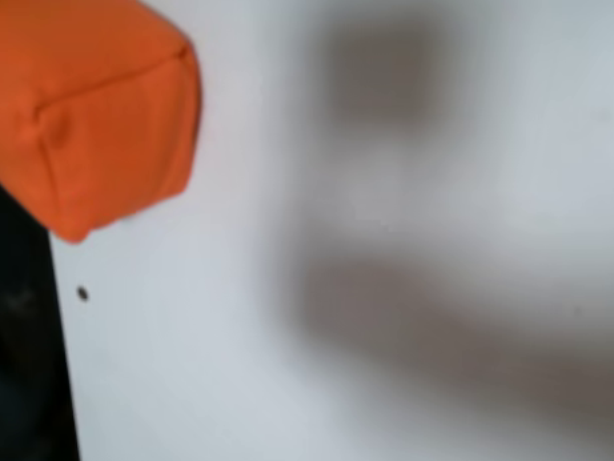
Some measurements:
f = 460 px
The z-distance from the camera to the point at (424, 179) is 0.14 m.
The z-distance from the camera to the bag at (73, 95) is 0.13 m.
The z-distance from the camera to the point at (12, 173) is 0.15 m.
The z-distance from the camera to the point at (245, 65) is 0.15 m.
